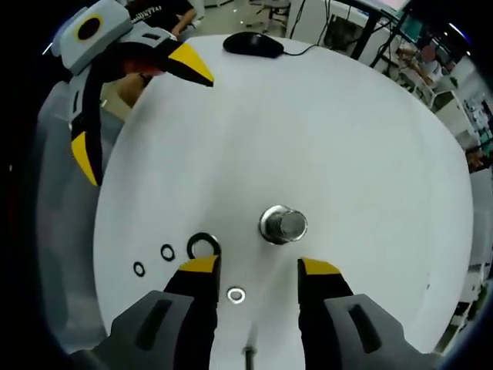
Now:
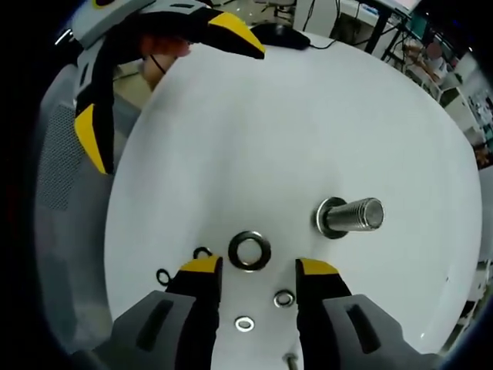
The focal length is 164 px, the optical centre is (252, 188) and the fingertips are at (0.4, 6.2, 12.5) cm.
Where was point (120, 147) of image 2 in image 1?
[107, 155]
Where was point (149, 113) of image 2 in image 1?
[132, 125]
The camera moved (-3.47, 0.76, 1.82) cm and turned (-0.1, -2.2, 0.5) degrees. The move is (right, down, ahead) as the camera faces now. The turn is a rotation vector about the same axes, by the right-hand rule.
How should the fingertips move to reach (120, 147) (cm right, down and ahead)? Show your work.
In image 1: (107, 155)
Lens distortion: too large to triangulate
Depth by eye ≈ 16.7 cm
Right of the camera ≈ -18.3 cm
Down from the camera ≈ -5.7 cm
Offset = (right, down, depth) − fingertips = (-18.3, -5.7, 16.7) − (0.4, 6.2, 12.5) = (-18.7, -11.9, 4.2) cm
Between the fingers? no
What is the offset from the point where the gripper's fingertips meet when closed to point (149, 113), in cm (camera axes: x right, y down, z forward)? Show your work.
In image 1: (132, 125)
Lens distortion: significant, but it mostly cancels in the depth
With the camera's turn undone = (132, 125) rotated by (0.1, 2.2, -0.5) degrees = (141, 127)
Shift in y = 127 − 113 = 14 px
Pixels from centre = 127 − 188 = -61 px
Depth = (focal length × move down − pixels from centre × move ahead) / shift = (164 × 0.76 − (-61) × 1.82) / 14 = (124.64 − (-111.02)) / 14 = 235.66 / 14 = 16.8 cm
Right of the camera ≈ -13.5 cm
Down from the camera ≈ -9.8 cm
Offset = (right, down, depth) − fingertips = (-13.5, -9.8, 16.8) − (0.4, 6.2, 12.5) = (-13.9, -16.0, 4.3) cm
Between the fingers? no
